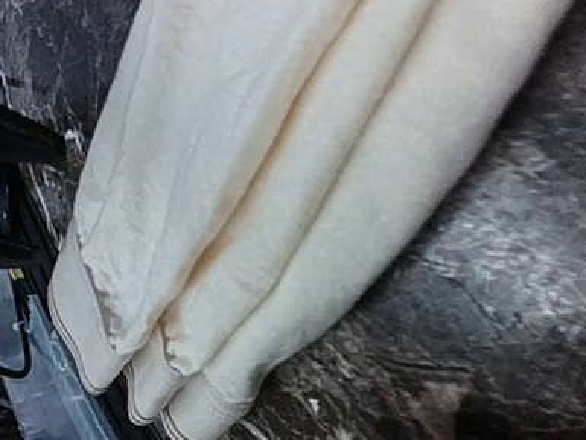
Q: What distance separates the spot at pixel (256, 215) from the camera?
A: 9.3cm
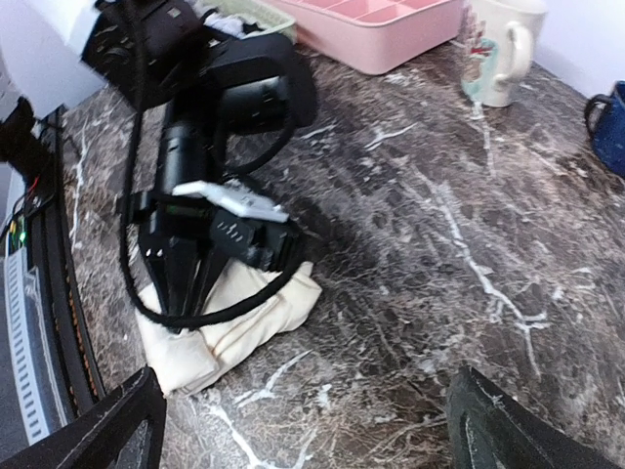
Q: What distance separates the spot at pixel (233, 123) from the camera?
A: 22.4cm
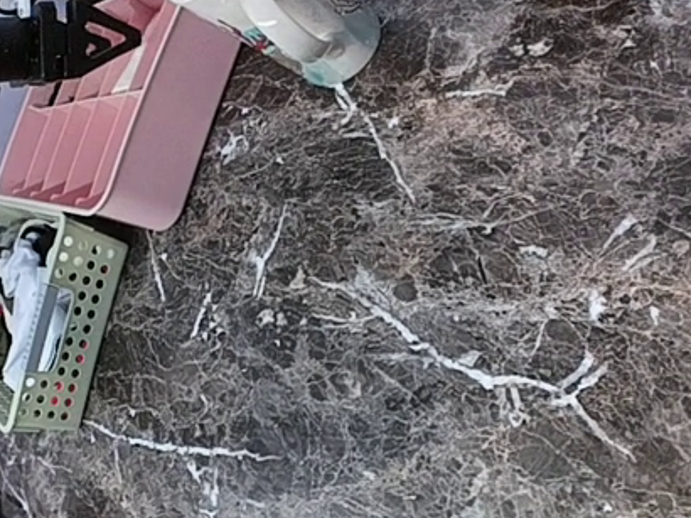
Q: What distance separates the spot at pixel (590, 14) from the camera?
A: 31.7cm
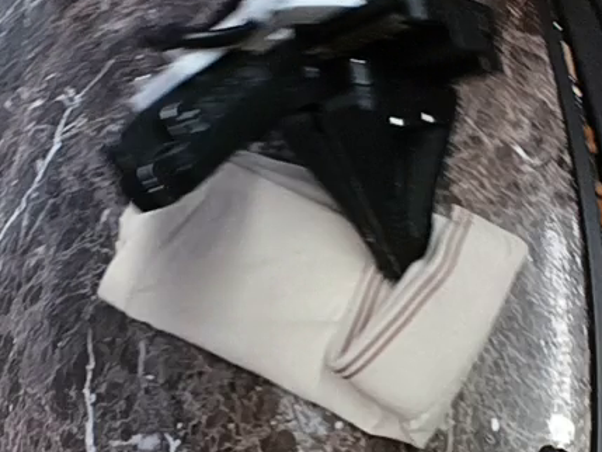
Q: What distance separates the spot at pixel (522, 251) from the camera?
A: 19.7cm
